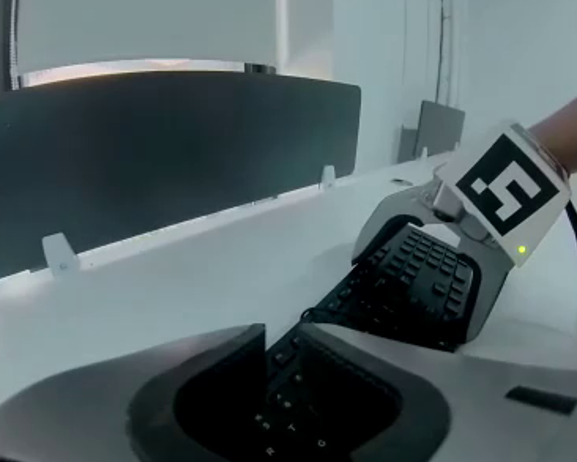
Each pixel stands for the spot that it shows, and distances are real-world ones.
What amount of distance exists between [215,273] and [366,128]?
27.93 inches

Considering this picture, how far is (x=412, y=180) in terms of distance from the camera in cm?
64.7

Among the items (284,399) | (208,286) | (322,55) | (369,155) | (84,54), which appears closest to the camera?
(284,399)

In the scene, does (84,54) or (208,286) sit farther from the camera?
(84,54)

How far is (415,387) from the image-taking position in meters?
0.06

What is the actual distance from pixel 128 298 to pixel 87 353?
7.9cm

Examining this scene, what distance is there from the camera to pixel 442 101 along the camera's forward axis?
45.02 inches

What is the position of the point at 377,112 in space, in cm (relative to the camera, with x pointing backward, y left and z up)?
(-75.9, -32.1, 41.8)

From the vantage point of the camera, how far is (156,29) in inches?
15.18

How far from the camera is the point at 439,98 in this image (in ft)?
3.75

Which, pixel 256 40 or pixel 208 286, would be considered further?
pixel 256 40

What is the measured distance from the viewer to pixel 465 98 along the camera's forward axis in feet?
3.97

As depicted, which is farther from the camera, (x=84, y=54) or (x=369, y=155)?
(x=369, y=155)

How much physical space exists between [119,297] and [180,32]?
0.58 meters

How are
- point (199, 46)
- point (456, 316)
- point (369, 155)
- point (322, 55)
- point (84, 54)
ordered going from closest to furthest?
1. point (456, 316)
2. point (84, 54)
3. point (199, 46)
4. point (322, 55)
5. point (369, 155)

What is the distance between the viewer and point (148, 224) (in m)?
0.33

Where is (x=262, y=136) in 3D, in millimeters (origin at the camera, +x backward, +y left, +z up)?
(-394, 46, 166)

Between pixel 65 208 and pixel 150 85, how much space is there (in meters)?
0.20

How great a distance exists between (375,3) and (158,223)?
0.89m

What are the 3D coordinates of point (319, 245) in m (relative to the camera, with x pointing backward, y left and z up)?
(-0.351, -0.046, -0.021)

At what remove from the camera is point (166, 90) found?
0.27m

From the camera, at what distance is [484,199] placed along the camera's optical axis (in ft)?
0.45

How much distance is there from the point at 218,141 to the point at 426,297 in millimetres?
351
